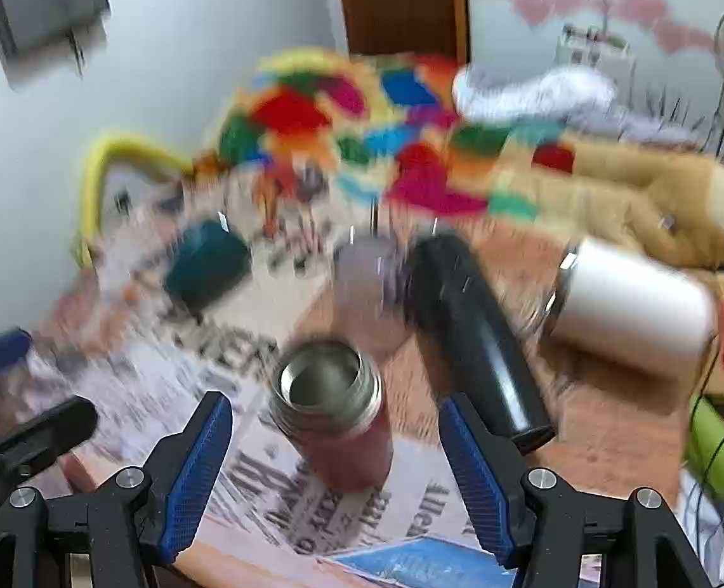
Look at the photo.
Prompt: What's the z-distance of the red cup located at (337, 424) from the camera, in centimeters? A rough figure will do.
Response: around 17 cm

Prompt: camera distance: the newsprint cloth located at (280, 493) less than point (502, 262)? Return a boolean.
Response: true

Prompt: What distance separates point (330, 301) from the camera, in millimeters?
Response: around 376 mm

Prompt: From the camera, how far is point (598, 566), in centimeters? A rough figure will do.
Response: around 19 cm

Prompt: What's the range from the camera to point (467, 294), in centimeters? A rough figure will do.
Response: around 28 cm

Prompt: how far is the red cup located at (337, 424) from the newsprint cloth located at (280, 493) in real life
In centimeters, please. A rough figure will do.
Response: around 13 cm

